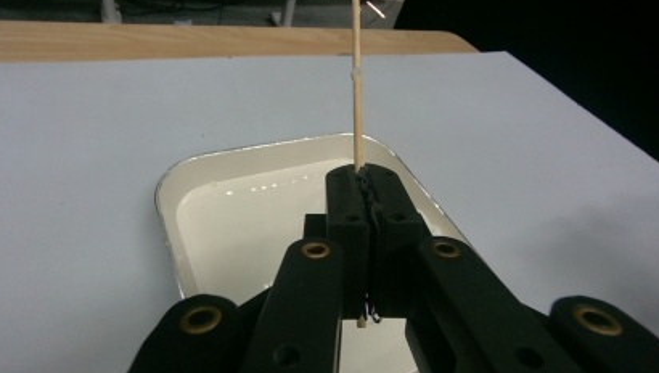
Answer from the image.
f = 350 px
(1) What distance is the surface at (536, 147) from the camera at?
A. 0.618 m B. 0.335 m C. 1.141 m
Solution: B
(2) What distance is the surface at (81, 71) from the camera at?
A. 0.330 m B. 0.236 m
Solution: B
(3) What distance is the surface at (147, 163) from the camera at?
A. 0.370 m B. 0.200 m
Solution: B
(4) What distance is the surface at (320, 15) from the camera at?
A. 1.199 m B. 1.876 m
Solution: B
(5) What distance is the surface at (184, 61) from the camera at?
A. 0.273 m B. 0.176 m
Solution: A
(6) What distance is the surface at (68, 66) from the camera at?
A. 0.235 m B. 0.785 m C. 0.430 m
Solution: A
